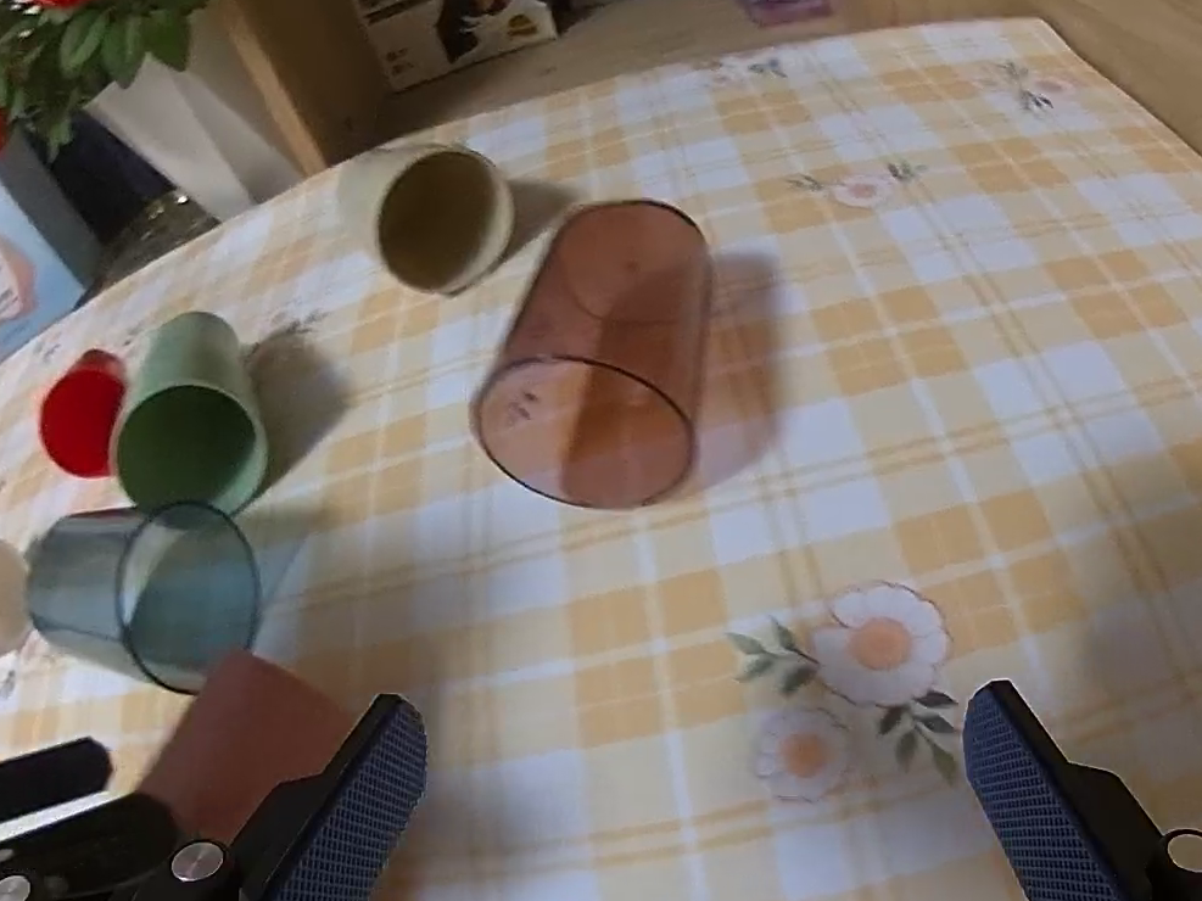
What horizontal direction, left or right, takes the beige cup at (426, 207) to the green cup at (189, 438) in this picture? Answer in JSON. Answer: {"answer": "left"}
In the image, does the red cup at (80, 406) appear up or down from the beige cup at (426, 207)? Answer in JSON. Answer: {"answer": "down"}
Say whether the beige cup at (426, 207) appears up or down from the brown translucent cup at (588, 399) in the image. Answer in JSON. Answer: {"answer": "up"}
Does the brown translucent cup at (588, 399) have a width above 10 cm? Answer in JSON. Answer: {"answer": false}
